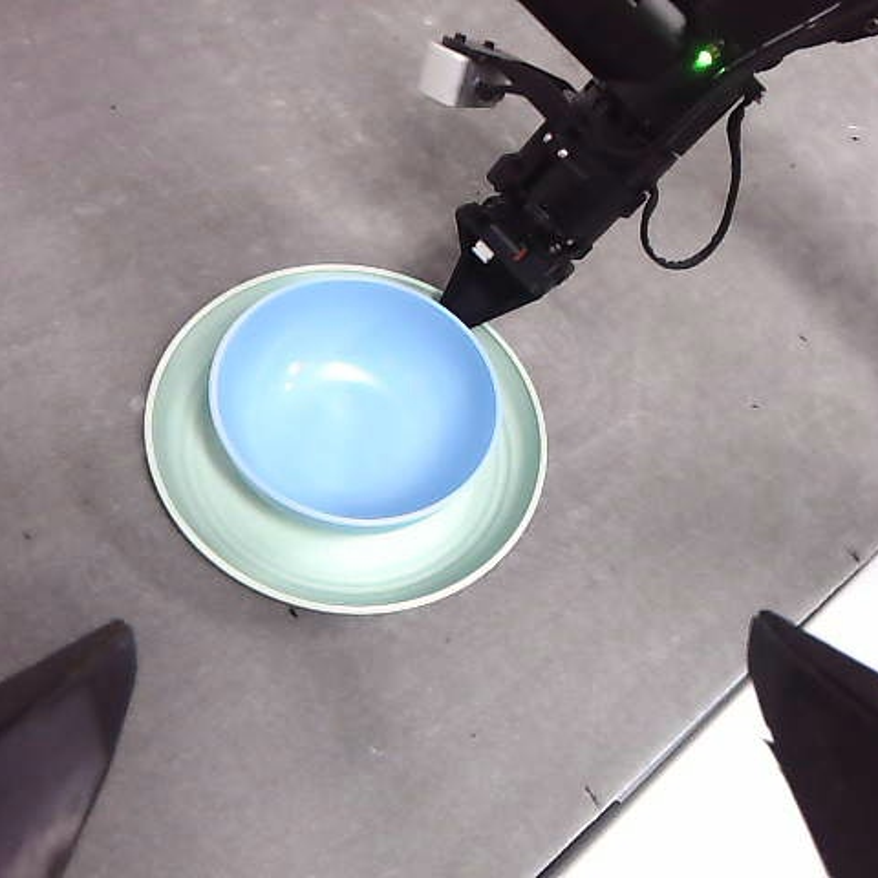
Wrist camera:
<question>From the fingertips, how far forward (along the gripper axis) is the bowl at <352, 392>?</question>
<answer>about 0.322 m</answer>
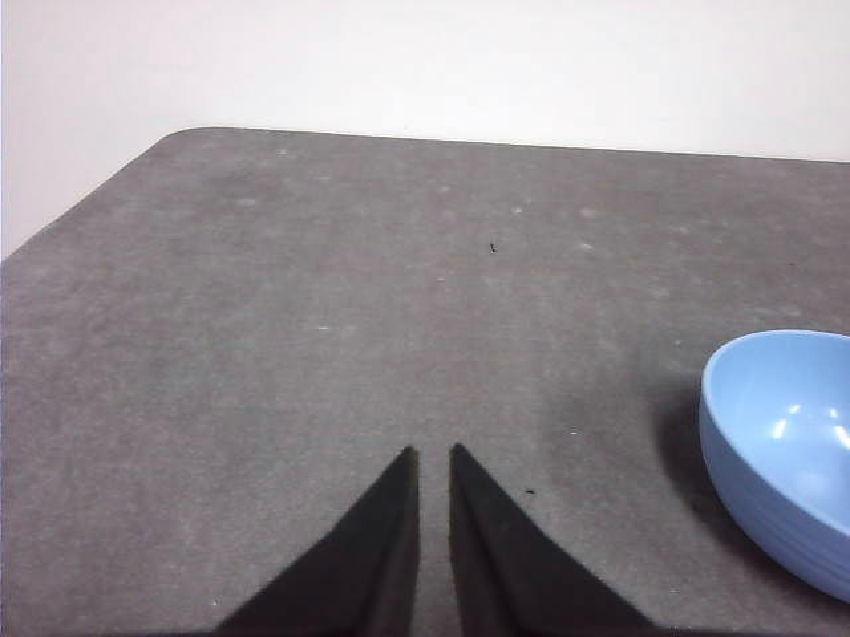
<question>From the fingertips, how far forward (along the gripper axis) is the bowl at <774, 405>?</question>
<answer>about 0.154 m</answer>
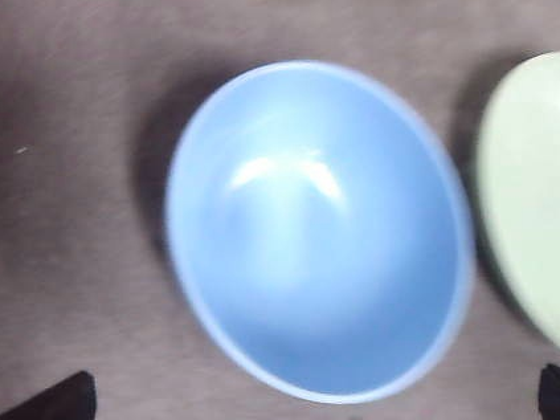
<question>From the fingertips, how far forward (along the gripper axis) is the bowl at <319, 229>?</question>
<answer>about 0.170 m</answer>
